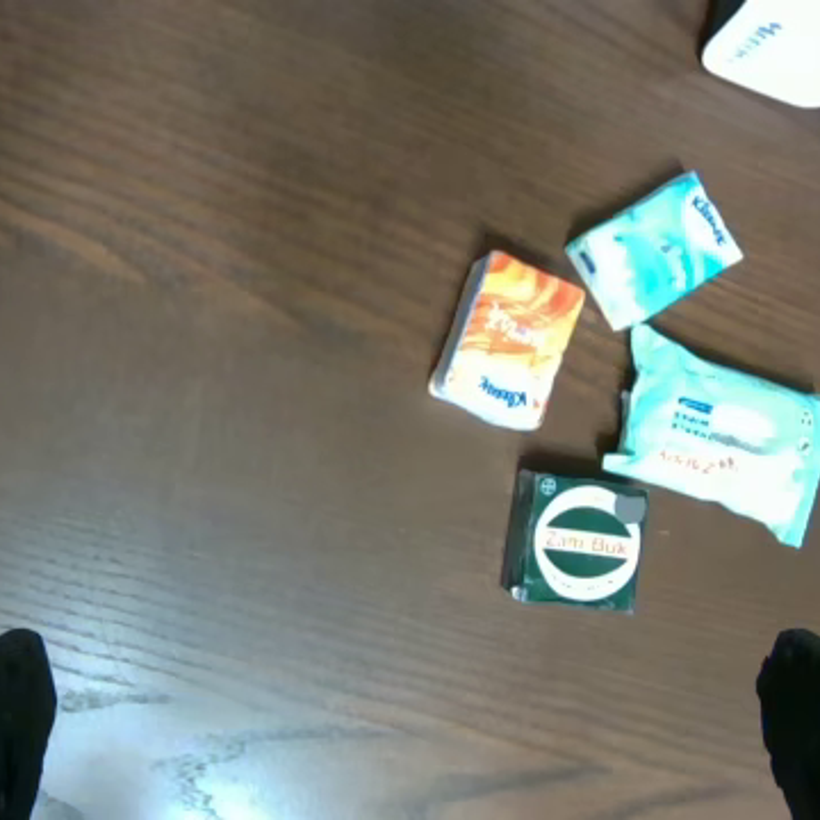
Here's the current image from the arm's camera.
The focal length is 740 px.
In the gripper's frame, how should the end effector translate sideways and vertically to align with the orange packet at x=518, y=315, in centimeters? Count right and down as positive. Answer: [5.6, 4.1]
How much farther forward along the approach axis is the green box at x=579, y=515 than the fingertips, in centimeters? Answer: 23.0
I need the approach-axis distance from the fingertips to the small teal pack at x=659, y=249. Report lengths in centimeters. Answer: 29.6
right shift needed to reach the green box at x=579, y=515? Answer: Yes.
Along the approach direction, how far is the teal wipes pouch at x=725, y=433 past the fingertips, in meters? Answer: 0.256
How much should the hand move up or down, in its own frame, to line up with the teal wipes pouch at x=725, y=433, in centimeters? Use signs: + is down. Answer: 10.0
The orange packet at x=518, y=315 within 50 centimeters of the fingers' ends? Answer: Yes.
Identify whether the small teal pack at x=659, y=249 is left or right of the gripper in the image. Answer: right
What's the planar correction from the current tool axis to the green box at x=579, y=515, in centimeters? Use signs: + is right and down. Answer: [8.7, 13.1]
